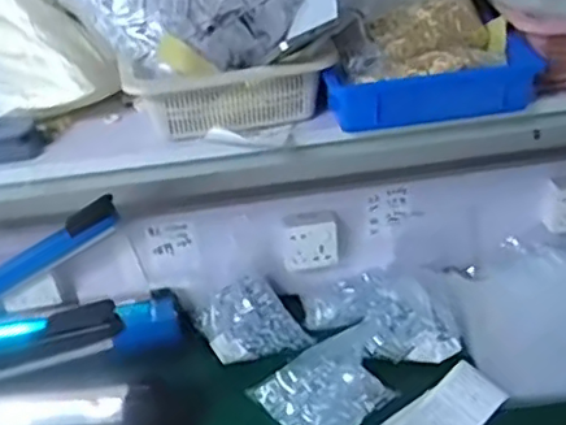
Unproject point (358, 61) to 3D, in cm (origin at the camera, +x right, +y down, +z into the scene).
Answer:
(8.6, -17.1, 83.6)

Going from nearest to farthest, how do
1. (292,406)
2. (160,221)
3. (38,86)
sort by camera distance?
(38,86)
(292,406)
(160,221)

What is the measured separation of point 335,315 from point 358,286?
0.069 meters

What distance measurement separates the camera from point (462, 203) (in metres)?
1.188

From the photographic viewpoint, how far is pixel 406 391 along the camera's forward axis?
41.47 inches

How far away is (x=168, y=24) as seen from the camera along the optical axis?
31.72 inches

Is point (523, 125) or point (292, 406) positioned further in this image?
point (292, 406)

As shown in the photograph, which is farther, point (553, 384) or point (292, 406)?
point (553, 384)

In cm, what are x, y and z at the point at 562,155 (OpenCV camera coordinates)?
(42.3, -8.6, 111.7)

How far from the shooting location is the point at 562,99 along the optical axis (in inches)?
33.32

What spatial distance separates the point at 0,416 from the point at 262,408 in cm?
35.4

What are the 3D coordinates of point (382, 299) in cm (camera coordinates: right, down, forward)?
(15.3, 13.4, 113.7)

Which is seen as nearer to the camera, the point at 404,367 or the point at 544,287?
the point at 404,367

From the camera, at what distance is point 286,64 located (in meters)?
0.798

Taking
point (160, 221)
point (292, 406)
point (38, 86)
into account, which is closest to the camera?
point (38, 86)

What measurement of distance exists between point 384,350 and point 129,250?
1.396 feet

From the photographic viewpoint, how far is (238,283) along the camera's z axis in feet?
3.825

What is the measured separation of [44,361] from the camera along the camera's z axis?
0.933m

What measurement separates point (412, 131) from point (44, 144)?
0.427m

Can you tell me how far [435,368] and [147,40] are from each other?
0.619m

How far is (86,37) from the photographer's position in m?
0.854

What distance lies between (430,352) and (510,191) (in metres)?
0.296

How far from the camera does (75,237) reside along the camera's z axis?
1.062 meters
